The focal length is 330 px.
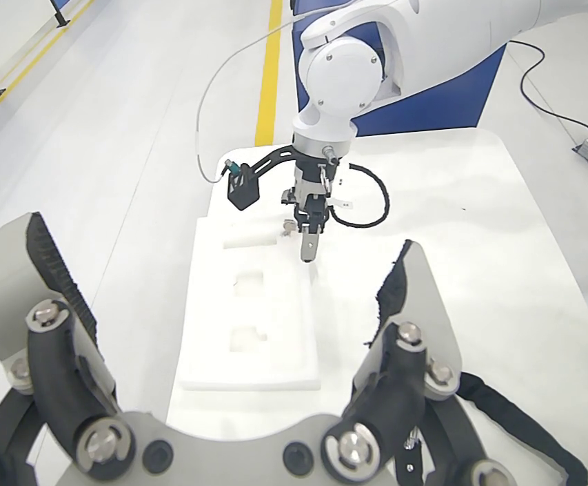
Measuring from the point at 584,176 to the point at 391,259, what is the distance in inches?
52.25

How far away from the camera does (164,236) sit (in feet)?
4.56

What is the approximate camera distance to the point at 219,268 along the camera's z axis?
0.56m

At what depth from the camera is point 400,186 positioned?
68.2 cm

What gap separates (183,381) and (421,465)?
0.31 meters

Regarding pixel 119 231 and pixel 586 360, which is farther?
pixel 119 231

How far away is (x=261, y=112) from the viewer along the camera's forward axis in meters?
1.84

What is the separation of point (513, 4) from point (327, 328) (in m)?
0.44

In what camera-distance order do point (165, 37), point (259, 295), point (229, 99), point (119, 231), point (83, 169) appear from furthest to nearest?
point (165, 37) → point (229, 99) → point (83, 169) → point (119, 231) → point (259, 295)

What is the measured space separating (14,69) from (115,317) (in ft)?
10.61

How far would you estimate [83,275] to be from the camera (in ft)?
4.26

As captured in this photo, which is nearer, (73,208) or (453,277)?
(453,277)

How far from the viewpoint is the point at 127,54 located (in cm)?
247.4

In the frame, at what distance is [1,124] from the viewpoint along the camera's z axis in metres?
2.11

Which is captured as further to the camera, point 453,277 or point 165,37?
point 165,37

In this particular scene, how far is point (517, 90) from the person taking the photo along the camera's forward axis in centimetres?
175.7

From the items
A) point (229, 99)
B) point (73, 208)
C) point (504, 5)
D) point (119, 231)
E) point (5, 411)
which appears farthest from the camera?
point (229, 99)

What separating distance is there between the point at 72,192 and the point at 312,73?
1753 mm

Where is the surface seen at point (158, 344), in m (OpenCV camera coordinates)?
(-0.476, 0.364, 1.120)

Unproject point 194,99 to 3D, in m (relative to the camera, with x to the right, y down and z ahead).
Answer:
(-0.618, -0.913, 1.975)

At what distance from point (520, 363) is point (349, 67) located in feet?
1.45

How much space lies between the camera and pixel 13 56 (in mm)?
2711

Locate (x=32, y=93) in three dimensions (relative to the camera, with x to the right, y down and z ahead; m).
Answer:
(-2.189, -1.264, 2.331)
